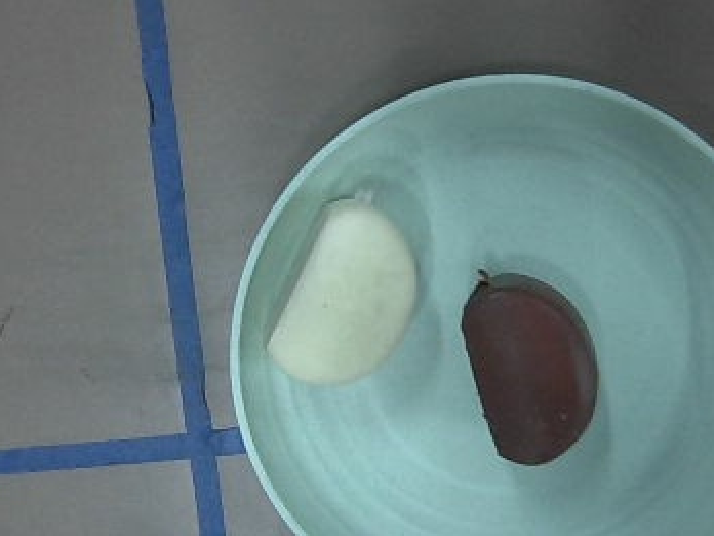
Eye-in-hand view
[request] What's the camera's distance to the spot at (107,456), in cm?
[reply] 37.6 cm
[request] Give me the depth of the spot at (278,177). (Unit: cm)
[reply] 35.3 cm
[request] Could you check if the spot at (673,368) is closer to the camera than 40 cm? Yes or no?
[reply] Yes
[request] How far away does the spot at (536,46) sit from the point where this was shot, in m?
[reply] 0.338 m
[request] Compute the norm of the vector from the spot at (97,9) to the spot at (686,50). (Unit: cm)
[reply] 21.4 cm
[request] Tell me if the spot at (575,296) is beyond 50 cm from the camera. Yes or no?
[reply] No
